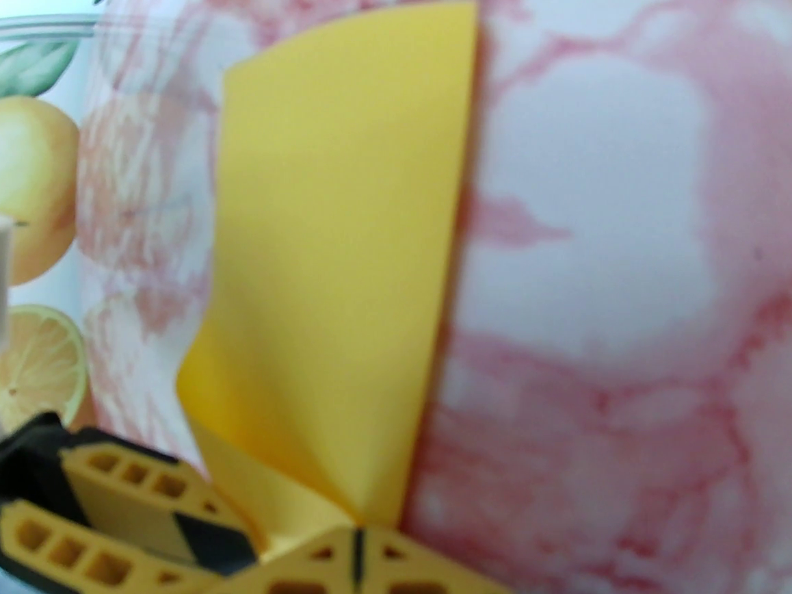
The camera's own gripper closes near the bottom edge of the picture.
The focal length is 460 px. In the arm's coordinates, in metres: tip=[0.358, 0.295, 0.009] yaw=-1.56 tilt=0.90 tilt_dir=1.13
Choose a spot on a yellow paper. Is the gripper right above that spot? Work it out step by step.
Yellow paper: pixel (342, 149)
Where the gripper would land: (398, 546)
Gap right in the image ≈ -0.009 m
Gap up in the image ≈ 0.085 m
Image right, in the arm's axes = (cos(yaw), sin(yaw)) = (cos(-1.56), sin(-1.56)) = (0.011, -1.000)
Image up, in the arm's axes = (-sin(yaw), cos(yaw)) = (1.000, 0.011)
Move = gap right × image right + gap up × image up = -0.009 × (0.011, -1.000) + 0.085 × (1.000, 0.011) = (0.085, 0.010) m
Target = tip + move = (0.358, 0.295) + (0.085, 0.010) = (0.443, 0.305) m
Distance to move = √(0.085² + 0.010²) = 0.086 m
Lined up (within 0.02 m)? 0.086 ≥ 0.02, so no
